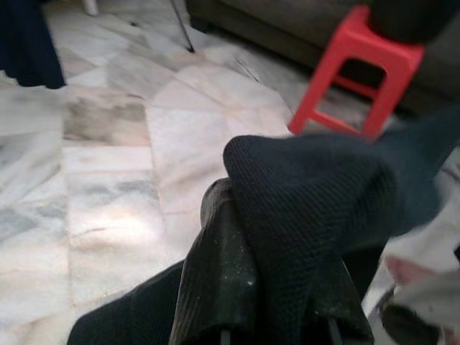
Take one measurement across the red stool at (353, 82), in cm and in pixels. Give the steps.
True size: about 30.1 cm
Opposite edges: (320, 64), (395, 105)
Size in the image = sqrt((395 - 320)^2 + (105 - 64)^2) = 85 px
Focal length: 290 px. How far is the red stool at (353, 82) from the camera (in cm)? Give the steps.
Distance = focal length * true size / size in the image = 290 * 30.1 / 85 = 102.7 cm
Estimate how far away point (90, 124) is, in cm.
112.7
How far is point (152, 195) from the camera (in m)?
0.961
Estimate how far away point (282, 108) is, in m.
1.311
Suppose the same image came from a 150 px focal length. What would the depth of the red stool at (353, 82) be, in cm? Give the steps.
Distance = focal length * true size / size in the image = 150 * 30.1 / 85 = 53.1 cm
